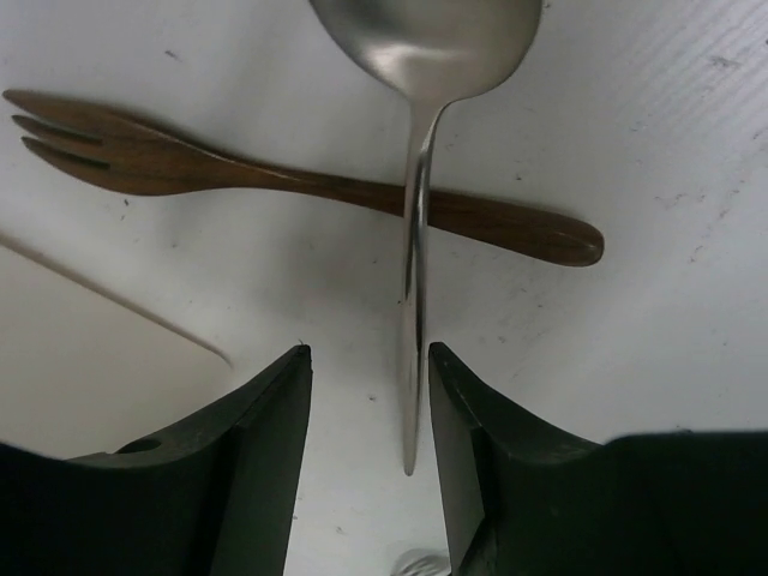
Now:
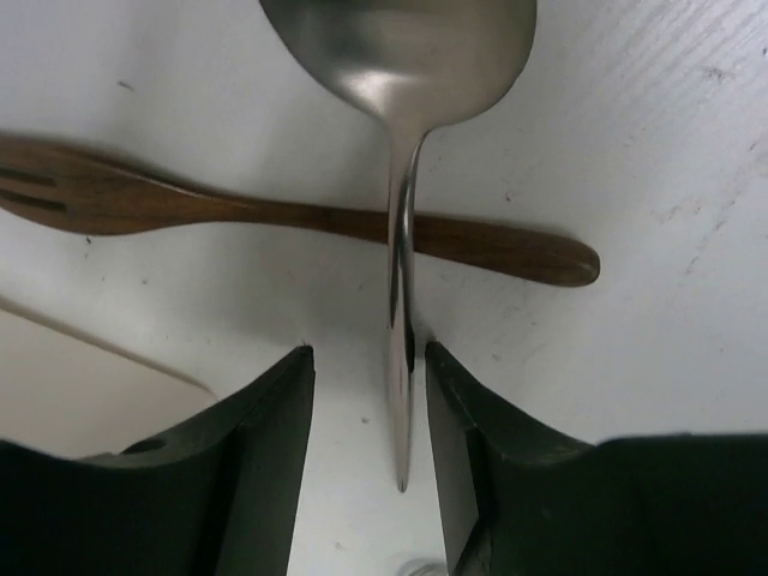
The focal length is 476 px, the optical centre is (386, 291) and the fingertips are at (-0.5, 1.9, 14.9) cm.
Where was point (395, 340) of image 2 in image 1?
[408, 314]
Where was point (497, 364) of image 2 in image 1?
[503, 346]
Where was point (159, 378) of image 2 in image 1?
[179, 343]
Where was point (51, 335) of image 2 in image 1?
[85, 293]
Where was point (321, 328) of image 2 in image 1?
[335, 300]
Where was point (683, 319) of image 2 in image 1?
[686, 309]
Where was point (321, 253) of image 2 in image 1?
[340, 224]
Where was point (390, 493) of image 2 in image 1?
[396, 475]
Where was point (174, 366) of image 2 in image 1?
[194, 332]
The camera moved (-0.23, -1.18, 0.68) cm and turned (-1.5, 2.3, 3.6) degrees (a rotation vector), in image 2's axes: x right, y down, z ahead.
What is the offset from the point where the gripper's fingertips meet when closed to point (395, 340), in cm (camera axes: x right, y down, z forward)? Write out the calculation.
Match in image 1: (408, 314)
Lens distortion: small
Corrected for the turn = (408, 314) rotated by (1.5, -2.3, -3.6) degrees = (390, 301)
Parallax in y = 301 − 340 = -39 px
Pixels from centre = 301 − 291 = 10 px
Depth = (focal length × move down − pixels from centre × move ahead) / parallax = (476 × (-1.18) − 10 × 0.68) / (-39) = (-561.68 − 6.8) / (-39) = -568.48 / (-39) = 14.6 cm
Right of the camera = (x − centre x) × depth / focal length = (395 − 386) × 14.6 / 476 = 0.3 cm
Down from the camera = (y − centre y) × depth / focal length = (340 − 291) × 14.6 / 476 = 1.5 cm
Offset = (right, down, depth) − fingertips = (0.3, 1.5, 14.6) − (-0.5, 1.9, 14.9) = (0.8, -0.4, -0.3) cm
Between the fingers? yes
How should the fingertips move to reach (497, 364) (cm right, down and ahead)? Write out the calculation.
Match in image 1: (503, 346)
Lens distortion: small
Corrected for the turn = (503, 346) rotated by (1.5, -2.3, -3.6) degrees = (485, 326)
Parallax in y = 326 − 364 = -38 px
Pixels from centre = 326 − 291 = 35 px
Depth = (focal length × move down − pixels from centre × move ahead) / parallax = (476 × (-1.18) − 35 × 0.68) / (-38) = (-561.68 − 23.8) / (-38) = -585.48 / (-38) = 15.4 cm
Right of the camera = (x − centre x) × depth / focal length = (497 − 386) × 15.4 / 476 = 3.6 cm
Down from the camera = (y − centre y) × depth / focal length = (364 − 291) × 15.4 / 476 = 2.4 cm
Offset = (right, down, depth) − fingertips = (3.6, 2.4, 15.4) − (-0.5, 1.9, 14.9) = (4.1, 0.5, 0.5) cm
Between the fingers? maybe
